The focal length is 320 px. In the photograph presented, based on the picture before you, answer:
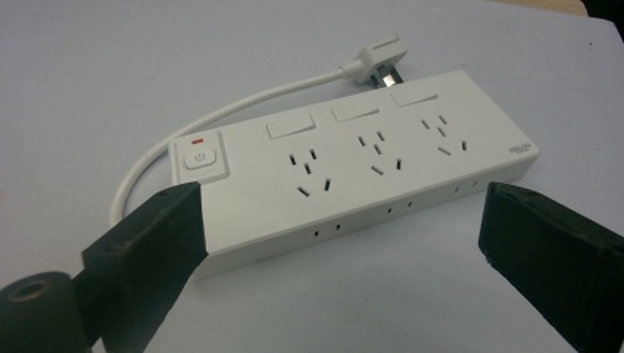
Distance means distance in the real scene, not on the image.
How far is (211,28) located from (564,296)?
1.128 ft

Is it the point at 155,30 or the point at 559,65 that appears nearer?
the point at 559,65

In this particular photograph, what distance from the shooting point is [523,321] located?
0.513 feet

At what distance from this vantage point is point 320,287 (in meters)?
0.169

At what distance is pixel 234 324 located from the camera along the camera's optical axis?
6.25 inches

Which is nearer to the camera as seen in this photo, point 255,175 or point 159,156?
point 255,175

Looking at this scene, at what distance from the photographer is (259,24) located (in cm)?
32.3

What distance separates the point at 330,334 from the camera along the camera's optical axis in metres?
0.155

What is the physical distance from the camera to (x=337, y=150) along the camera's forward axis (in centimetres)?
19.2

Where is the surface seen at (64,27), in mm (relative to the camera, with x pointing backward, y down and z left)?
(-332, -156, 258)

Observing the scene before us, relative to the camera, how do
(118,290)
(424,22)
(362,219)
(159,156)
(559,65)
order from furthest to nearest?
(424,22), (559,65), (159,156), (362,219), (118,290)

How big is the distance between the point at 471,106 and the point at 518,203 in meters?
0.152

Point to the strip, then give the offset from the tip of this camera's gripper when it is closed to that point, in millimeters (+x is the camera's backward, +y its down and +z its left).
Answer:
[353,177], offset (-68, -6, -15)

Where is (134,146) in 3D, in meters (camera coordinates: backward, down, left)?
(-0.231, -0.021, 0.128)

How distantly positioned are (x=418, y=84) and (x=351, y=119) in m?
0.060

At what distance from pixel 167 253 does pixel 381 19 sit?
321 mm

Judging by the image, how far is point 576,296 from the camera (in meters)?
0.067

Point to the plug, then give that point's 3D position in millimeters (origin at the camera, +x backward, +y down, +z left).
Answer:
(378,59), at (-233, -85, -49)

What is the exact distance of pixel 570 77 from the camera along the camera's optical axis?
26.4 cm
